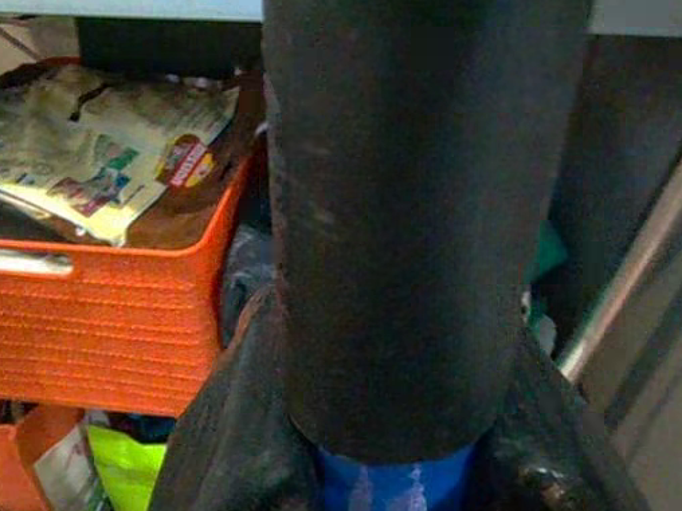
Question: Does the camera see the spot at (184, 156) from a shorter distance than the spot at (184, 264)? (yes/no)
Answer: No

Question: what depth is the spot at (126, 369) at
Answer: Approximately 18.4 inches

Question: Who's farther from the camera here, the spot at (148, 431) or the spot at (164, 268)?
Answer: The spot at (148, 431)

